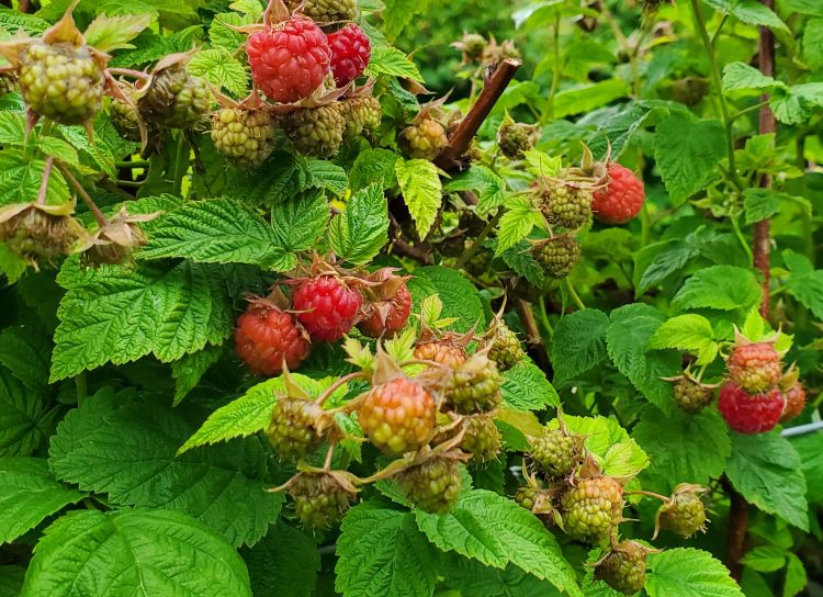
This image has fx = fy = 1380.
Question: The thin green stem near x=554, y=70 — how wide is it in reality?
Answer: 0.3 cm

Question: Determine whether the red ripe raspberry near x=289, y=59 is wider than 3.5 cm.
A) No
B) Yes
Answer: A

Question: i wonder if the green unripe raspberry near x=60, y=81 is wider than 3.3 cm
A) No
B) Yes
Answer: A

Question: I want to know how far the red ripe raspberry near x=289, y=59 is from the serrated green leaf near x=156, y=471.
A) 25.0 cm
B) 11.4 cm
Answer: B

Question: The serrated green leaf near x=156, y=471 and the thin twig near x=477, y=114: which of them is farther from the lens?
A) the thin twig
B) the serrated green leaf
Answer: A

